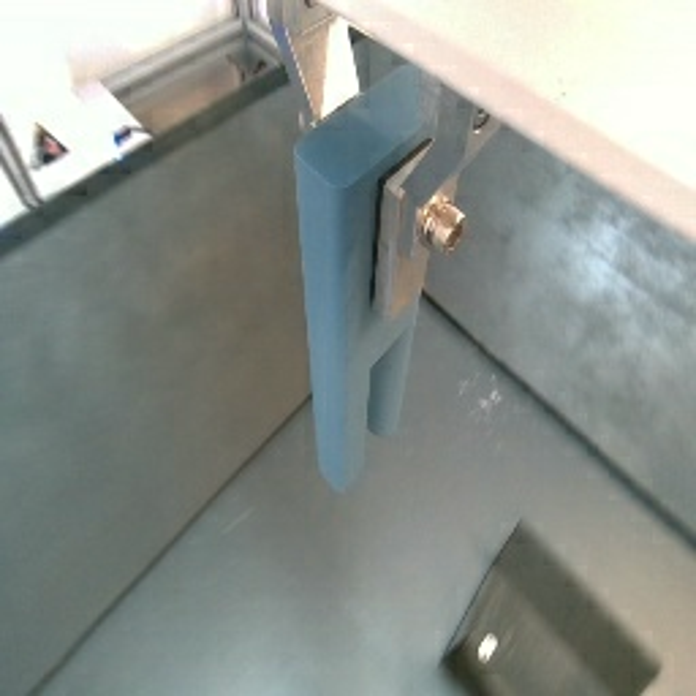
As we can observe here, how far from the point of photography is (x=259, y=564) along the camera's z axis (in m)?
0.366

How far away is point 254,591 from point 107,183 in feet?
0.898

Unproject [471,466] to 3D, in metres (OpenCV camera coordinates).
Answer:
(0.129, 0.085, 0.417)

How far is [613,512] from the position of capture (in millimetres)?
402

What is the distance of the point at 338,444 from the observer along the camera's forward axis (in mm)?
207

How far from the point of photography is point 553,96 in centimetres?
6.6

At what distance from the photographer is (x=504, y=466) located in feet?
1.375

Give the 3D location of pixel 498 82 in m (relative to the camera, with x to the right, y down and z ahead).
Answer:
(0.027, -0.034, 0.071)

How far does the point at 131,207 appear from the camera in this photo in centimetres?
33.7

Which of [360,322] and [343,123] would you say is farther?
[360,322]

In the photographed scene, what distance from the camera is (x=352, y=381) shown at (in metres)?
0.178

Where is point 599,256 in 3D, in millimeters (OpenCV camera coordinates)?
(260, -71, 423)

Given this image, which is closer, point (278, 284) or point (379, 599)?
point (379, 599)

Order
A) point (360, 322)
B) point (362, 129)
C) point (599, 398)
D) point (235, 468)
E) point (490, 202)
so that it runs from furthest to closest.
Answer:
point (490, 202) > point (599, 398) > point (235, 468) > point (360, 322) > point (362, 129)

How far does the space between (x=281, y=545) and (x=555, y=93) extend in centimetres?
35.7

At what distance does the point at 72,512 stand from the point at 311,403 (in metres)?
0.218

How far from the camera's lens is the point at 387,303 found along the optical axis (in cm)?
14.5

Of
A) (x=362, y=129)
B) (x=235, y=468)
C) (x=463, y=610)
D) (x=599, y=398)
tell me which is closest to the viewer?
(x=362, y=129)

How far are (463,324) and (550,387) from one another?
4.05 inches

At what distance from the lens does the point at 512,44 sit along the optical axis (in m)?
0.070

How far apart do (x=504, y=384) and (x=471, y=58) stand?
424mm

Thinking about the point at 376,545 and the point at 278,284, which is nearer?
the point at 376,545

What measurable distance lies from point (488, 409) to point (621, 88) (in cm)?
40.8
